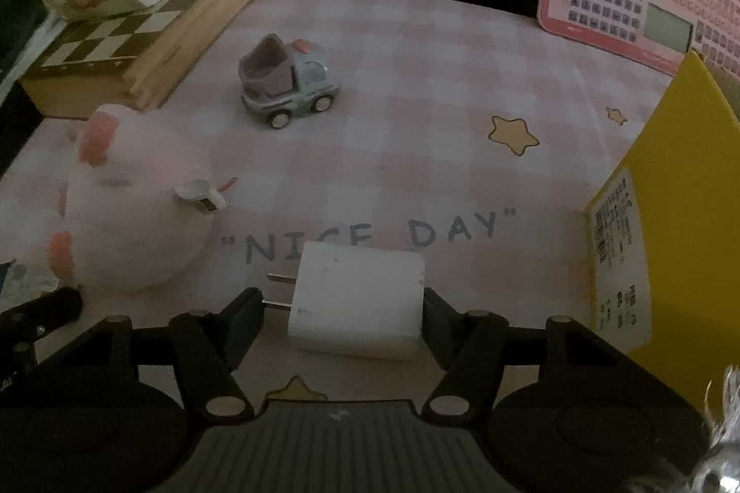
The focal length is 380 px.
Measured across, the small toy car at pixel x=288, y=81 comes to 5.5cm.
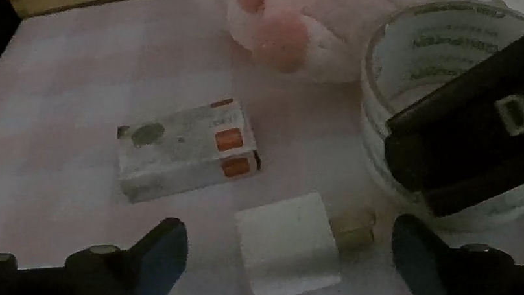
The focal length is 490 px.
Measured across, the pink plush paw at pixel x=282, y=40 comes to 2.0cm.
